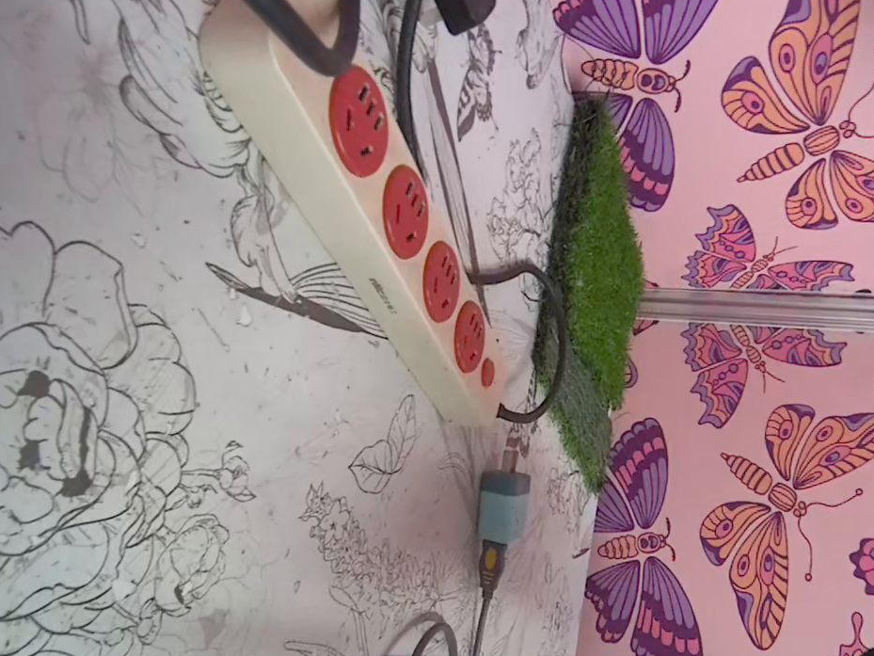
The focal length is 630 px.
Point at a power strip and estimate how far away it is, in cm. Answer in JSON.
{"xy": [325, 133], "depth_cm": 22.1}
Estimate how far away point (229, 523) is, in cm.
23.2
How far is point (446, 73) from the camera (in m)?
0.365
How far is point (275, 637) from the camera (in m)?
0.259
